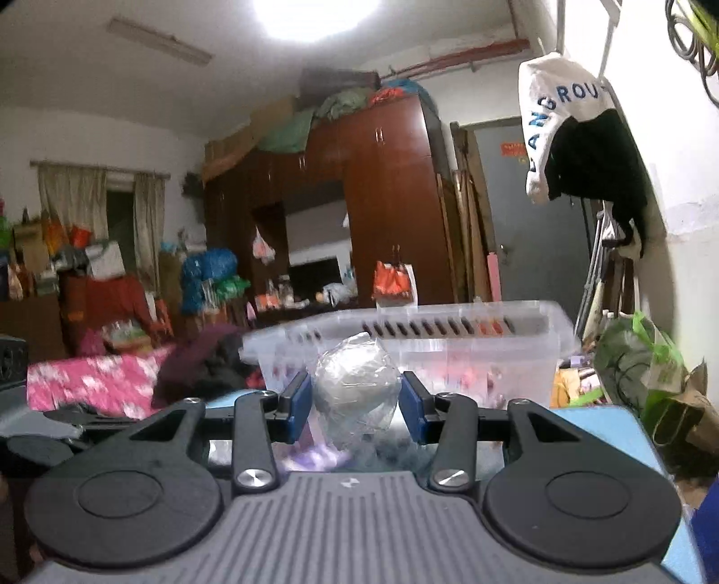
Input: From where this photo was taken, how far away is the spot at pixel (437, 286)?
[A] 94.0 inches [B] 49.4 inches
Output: [A] 94.0 inches
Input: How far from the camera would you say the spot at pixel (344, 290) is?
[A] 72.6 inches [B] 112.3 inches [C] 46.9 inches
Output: [B] 112.3 inches
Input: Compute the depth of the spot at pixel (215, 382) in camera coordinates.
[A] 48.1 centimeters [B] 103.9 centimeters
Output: [B] 103.9 centimeters
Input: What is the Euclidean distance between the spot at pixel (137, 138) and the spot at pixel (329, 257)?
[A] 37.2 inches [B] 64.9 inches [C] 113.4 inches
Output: [C] 113.4 inches
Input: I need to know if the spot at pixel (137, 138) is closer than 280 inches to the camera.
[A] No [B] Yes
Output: [B] Yes
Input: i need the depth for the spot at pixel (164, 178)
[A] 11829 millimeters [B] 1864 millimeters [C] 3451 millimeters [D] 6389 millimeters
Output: [C] 3451 millimeters
